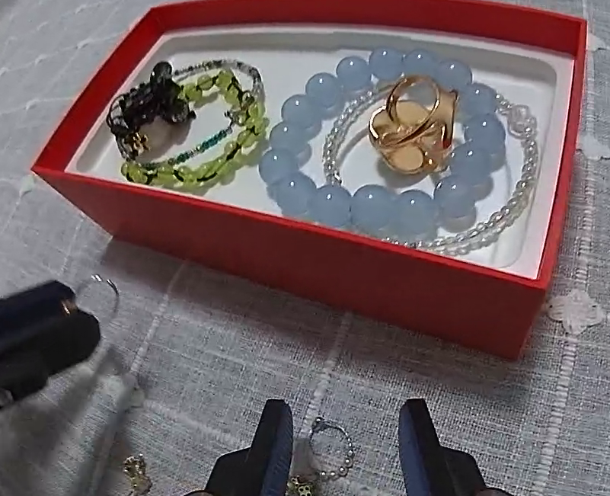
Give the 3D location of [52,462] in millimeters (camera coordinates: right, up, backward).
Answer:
(-109, -86, -162)

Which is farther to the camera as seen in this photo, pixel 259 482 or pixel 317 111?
pixel 317 111

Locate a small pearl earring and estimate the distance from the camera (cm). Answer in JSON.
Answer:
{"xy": [325, 457], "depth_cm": 13.4}

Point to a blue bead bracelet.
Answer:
(370,206)

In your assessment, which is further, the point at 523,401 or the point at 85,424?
the point at 85,424

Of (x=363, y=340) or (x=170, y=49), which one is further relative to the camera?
(x=170, y=49)

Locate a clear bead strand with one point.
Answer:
(515, 206)

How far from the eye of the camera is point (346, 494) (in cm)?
12.6

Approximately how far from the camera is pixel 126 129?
16.6cm

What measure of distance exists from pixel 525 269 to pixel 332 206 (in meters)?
0.055

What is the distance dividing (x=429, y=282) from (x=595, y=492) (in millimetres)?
82

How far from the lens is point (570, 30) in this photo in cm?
11.8

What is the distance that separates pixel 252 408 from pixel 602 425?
0.368ft

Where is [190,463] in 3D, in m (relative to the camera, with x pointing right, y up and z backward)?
(-0.041, -0.073, -0.146)

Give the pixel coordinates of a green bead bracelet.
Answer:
(213,145)

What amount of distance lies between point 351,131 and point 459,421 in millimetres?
95

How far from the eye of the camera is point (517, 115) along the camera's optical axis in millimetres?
128

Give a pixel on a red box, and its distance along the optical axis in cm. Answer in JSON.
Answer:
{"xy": [362, 282], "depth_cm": 12.4}

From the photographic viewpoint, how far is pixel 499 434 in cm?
12.1

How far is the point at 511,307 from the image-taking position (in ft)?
0.320

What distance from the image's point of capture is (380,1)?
14.6 centimetres

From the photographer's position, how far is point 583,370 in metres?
0.121
